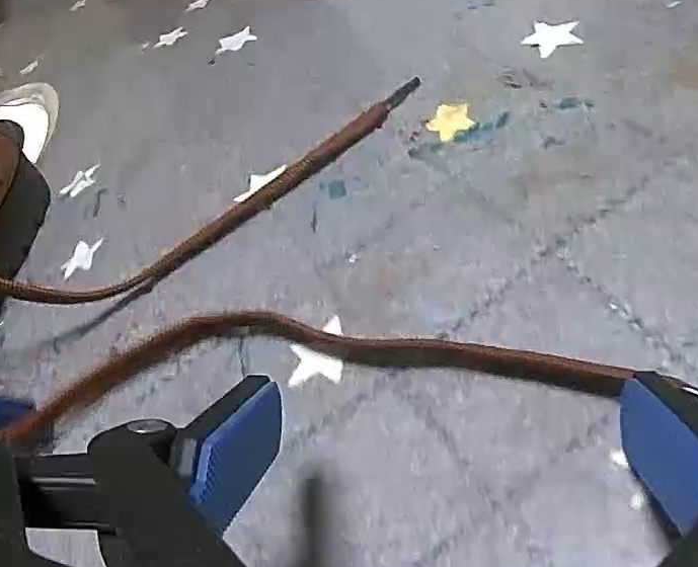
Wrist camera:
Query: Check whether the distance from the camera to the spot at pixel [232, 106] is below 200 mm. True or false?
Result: false
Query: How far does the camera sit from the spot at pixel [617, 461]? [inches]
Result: Maybe 6.1 in.
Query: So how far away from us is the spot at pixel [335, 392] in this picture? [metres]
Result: I'd estimate 0.204 m.
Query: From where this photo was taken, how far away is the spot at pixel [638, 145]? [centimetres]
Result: The depth is 22.0 cm.
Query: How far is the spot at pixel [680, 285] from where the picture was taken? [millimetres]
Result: Looks like 179 mm.
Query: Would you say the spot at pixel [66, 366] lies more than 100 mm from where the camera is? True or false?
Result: true
